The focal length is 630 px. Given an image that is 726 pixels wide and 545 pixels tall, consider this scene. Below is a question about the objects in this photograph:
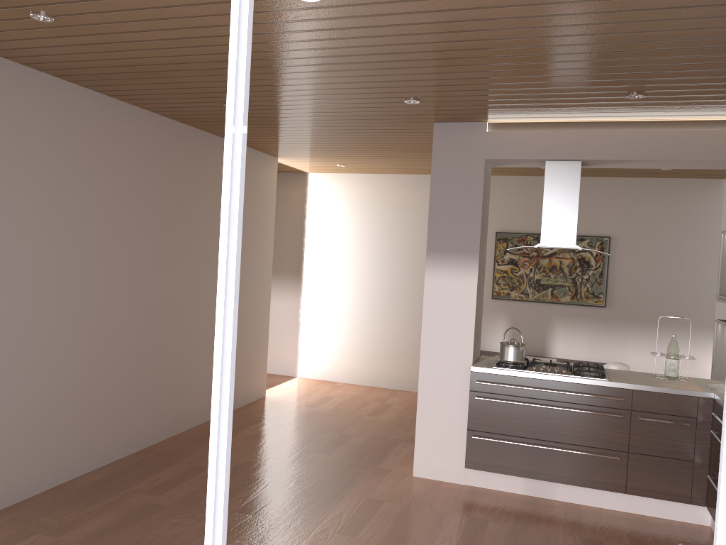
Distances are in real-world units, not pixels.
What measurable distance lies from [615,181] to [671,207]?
2.12ft

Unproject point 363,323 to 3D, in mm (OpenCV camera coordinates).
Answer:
(5, 649, 8044)

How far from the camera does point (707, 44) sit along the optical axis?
2.80m

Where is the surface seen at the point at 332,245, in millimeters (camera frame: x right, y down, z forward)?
(-391, -354, 8163)

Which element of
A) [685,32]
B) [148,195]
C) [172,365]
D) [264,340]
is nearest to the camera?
[685,32]

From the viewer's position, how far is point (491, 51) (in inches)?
120

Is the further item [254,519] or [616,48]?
[254,519]

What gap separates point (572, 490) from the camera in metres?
4.46

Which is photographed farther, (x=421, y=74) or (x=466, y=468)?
(x=466, y=468)

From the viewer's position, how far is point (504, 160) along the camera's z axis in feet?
15.3

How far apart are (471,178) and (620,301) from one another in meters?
3.35

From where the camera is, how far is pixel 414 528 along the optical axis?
3.91 meters

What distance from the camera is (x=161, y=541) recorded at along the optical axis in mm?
3545

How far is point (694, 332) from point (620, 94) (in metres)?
4.16

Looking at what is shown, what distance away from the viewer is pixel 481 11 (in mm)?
2576

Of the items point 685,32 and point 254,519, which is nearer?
point 685,32

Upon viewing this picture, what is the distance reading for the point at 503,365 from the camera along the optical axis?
4659mm

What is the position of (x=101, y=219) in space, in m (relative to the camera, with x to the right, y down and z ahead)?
(-1.87, -0.38, 4.49)

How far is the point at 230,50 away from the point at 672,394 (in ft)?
12.7

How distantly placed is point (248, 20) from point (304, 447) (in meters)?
4.46

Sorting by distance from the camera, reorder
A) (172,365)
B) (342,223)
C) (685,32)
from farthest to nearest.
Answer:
(342,223) → (172,365) → (685,32)

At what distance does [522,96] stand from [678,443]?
8.20ft

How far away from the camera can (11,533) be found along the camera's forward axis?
354cm
